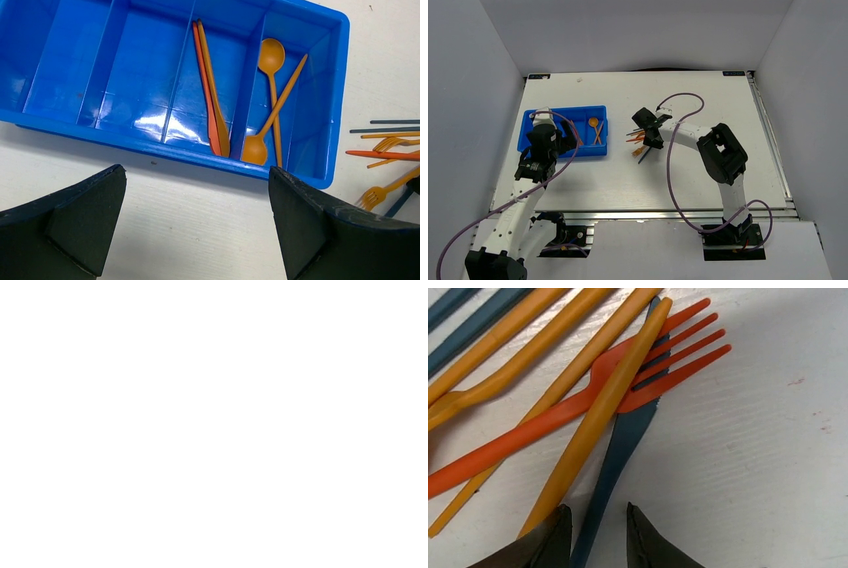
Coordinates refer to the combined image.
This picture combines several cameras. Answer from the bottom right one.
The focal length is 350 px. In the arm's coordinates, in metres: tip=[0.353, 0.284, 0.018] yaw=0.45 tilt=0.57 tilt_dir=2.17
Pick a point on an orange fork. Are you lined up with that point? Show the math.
Orange fork: pixel (487, 390)
Spot straight below the gripper: (598, 514)
Gap right in the image ≈ -0.040 m
Gap up in the image ≈ 0.051 m
Image right, in the arm's axes = (cos(yaw), sin(yaw)) = (cos(0.45), sin(0.45)) = (0.900, 0.435)
Image up, in the arm's axes = (-sin(yaw), cos(yaw)) = (-0.435, 0.900)
Move = gap right * image right + gap up * image up = -0.040 * (0.900, 0.435) + 0.051 * (-0.435, 0.900) = (-0.058, 0.028) m
Target = tip + move = (0.353, 0.284) + (-0.058, 0.028) = (0.295, 0.312) m
Distance to move = sqrt((-0.058)^2 + 0.028^2) = 0.064 m
Lined up (within 0.02 m)? 0.064 >= 0.02, so no
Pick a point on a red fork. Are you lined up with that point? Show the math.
Red fork: pixel (550, 416)
Spot straight below the gripper: (598, 514)
Gap right in the image ≈ -0.017 m
Gap up in the image ≈ 0.043 m
Image right, in the arm's axes = (cos(yaw), sin(yaw)) = (cos(0.45), sin(0.45)) = (0.900, 0.435)
Image up, in the arm's axes = (-sin(yaw), cos(yaw)) = (-0.435, 0.900)
Move = gap right * image right + gap up * image up = -0.017 * (0.900, 0.435) + 0.043 * (-0.435, 0.900) = (-0.034, 0.031) m
Target = tip + move = (0.353, 0.284) + (-0.034, 0.031) = (0.319, 0.315) m
Distance to move = sqrt((-0.034)^2 + 0.031^2) = 0.046 m
Lined up (within 0.02 m)? 0.046 >= 0.02, so no
